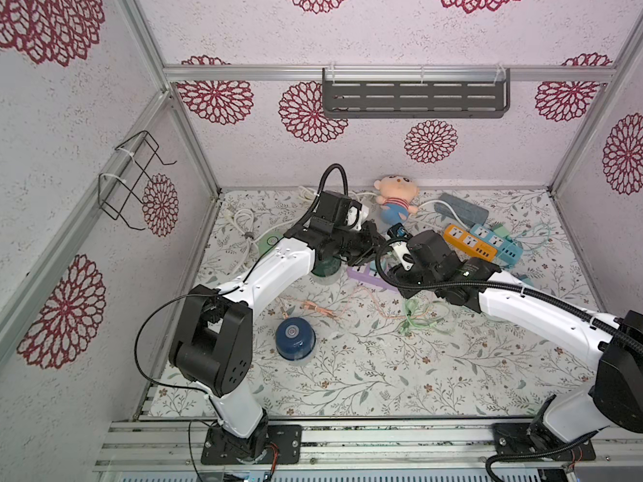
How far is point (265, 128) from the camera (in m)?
1.10
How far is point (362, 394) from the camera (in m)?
0.82
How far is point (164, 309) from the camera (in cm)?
45.2
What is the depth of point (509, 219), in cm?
115.8
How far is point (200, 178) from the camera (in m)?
1.20
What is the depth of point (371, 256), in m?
0.78
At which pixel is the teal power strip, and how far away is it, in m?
(509, 251), 1.042 m
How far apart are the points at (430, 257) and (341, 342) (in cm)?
40.3
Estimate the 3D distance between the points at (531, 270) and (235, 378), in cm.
84.8
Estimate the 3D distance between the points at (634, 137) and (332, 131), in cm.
81.7
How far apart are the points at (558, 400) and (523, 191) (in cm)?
75.9
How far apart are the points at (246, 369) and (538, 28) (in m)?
0.98
